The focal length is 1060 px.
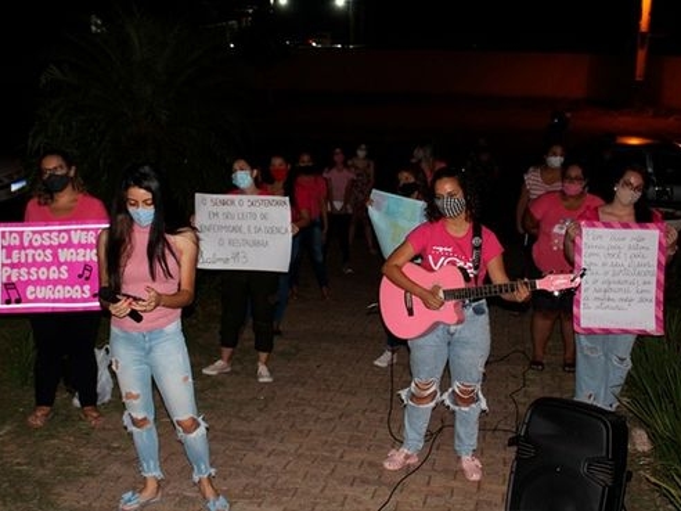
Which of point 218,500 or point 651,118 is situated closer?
point 218,500

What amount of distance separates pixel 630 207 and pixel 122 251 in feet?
10.9

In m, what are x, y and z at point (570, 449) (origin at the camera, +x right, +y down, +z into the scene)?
(1.12, 0.94, 5.21)

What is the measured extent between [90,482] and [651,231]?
12.7 feet

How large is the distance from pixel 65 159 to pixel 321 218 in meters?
3.92

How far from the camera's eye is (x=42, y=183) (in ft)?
23.1

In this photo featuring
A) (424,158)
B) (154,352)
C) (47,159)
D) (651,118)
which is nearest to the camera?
(154,352)

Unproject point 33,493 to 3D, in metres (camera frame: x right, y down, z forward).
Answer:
(-1.80, 1.40, 6.19)

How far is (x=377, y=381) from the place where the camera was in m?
8.49

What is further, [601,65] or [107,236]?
[601,65]

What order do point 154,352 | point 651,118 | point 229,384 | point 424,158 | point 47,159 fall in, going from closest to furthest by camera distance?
1. point 154,352
2. point 47,159
3. point 229,384
4. point 424,158
5. point 651,118

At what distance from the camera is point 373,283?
12.5 metres

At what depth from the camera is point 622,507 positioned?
5166 millimetres

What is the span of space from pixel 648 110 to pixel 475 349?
33930mm

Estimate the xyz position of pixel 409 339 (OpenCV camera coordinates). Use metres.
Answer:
(0.41, 0.50, 6.31)

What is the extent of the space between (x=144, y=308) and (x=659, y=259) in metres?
3.45

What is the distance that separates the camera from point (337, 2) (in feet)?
168

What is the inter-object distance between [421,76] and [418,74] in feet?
0.52

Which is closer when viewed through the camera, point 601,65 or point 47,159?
point 47,159

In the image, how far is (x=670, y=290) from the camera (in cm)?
1199

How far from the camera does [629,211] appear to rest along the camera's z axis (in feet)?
22.8

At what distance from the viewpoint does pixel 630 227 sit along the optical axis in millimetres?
6886

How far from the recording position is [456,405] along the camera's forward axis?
6.45 metres
